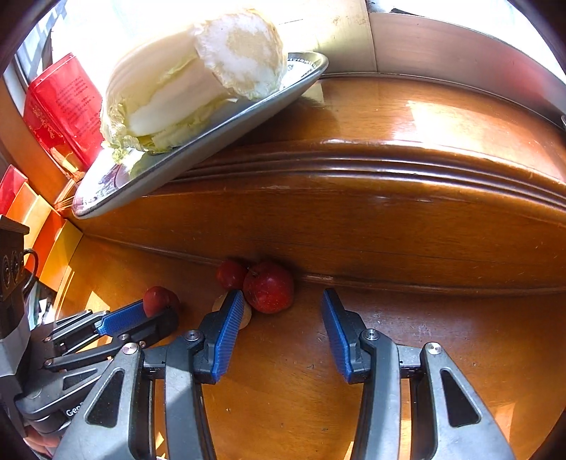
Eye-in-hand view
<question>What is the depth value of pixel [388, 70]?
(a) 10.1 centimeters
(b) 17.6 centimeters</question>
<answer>a</answer>
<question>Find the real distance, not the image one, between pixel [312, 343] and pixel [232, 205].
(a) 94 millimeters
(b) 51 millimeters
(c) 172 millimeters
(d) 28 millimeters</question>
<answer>a</answer>
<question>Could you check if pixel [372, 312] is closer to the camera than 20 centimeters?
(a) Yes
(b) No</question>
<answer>a</answer>
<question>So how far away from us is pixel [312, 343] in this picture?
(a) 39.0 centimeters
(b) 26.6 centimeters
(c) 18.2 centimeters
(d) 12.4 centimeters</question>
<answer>d</answer>
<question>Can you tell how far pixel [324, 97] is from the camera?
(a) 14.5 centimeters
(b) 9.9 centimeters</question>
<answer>b</answer>
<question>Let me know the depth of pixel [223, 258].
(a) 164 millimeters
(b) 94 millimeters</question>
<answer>a</answer>
